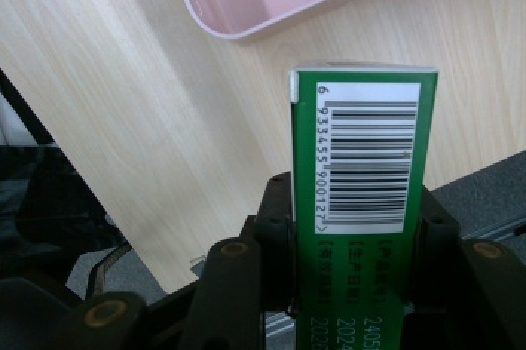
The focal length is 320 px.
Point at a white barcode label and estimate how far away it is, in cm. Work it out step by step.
Pixel: (367, 110)
Opposite edges: (365, 232), (368, 83)
Size in pixels = √((368 − 365)² + (232 − 83)²) = 149 px
Physical size ≈ 3.4 cm
Distance = focal length × physical size ÷ size in pixels = 320 × 3.4 ÷ 149 = 7.3 cm
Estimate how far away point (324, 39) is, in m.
0.333
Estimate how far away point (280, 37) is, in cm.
32.7
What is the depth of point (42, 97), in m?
0.317
